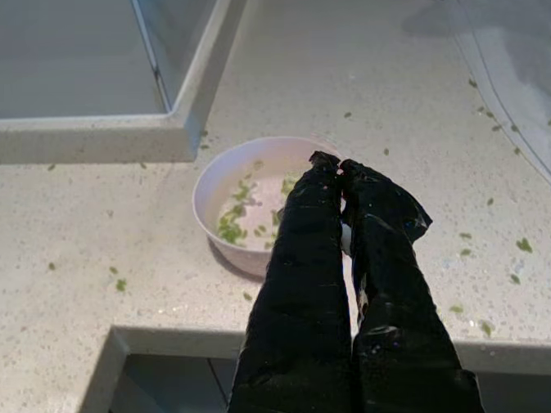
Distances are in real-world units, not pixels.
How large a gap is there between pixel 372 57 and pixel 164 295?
0.361m

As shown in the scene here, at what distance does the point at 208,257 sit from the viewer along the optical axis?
0.419 meters

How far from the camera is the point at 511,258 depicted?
1.264 feet

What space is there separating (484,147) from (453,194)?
68 mm

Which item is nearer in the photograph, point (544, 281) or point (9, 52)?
point (544, 281)

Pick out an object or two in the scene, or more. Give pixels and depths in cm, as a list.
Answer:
- bowl [205,194]: 41.7 cm

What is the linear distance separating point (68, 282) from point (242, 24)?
16.54 inches

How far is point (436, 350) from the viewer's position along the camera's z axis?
0.082m

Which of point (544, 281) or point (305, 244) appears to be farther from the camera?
point (544, 281)

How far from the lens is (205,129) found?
536mm

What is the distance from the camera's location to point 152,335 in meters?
0.384

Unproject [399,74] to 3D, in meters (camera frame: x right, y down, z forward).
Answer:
(0.131, -0.140, 0.568)

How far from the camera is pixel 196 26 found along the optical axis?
0.566 m

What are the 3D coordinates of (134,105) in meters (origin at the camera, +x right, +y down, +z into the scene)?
(-0.126, -0.090, 0.481)

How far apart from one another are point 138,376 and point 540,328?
0.299 meters

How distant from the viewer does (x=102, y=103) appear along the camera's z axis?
48.3 centimetres

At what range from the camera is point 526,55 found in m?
0.559

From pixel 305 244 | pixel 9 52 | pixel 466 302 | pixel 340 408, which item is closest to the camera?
pixel 340 408
